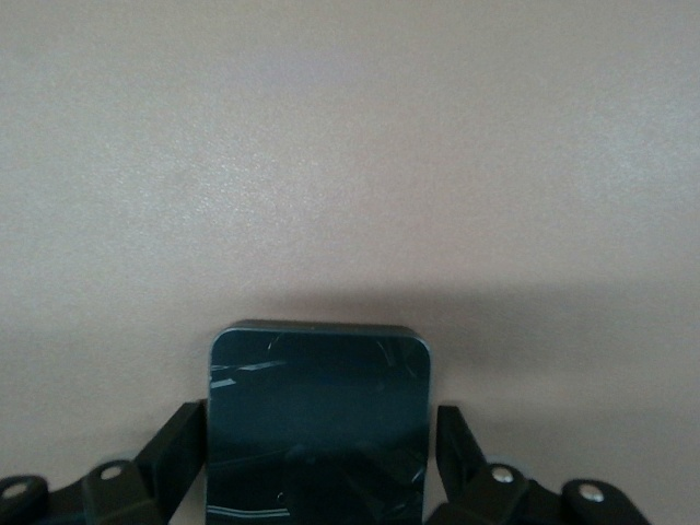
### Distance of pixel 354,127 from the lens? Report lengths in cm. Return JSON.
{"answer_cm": 15.3}

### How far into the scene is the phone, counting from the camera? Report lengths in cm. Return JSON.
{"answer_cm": 14.1}

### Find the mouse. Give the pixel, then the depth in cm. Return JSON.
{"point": null, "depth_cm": null}

